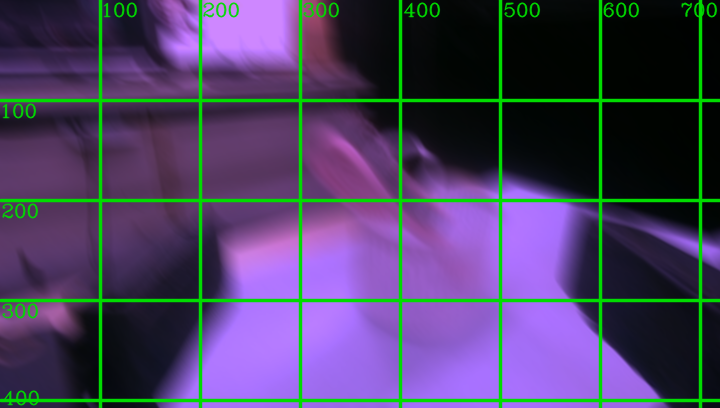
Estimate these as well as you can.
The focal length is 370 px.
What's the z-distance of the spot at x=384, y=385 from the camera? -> Measured from the camera, the spot at x=384, y=385 is 10.2 inches away.
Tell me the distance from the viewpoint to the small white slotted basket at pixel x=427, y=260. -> The camera is separated from the small white slotted basket at pixel x=427, y=260 by 10.4 inches.
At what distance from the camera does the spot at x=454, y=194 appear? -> Looking through the camera, the spot at x=454, y=194 is about 14.5 inches away.
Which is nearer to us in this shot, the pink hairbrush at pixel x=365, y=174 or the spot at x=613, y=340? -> In the depth comparison of the pink hairbrush at pixel x=365, y=174 and the spot at x=613, y=340, the closer one is the spot at x=613, y=340.
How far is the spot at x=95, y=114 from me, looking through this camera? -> The spot at x=95, y=114 has a depth from the camera of 33.3 inches.
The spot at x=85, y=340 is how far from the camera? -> As far as I can tell, the spot at x=85, y=340 is 2.2 inches from the camera.
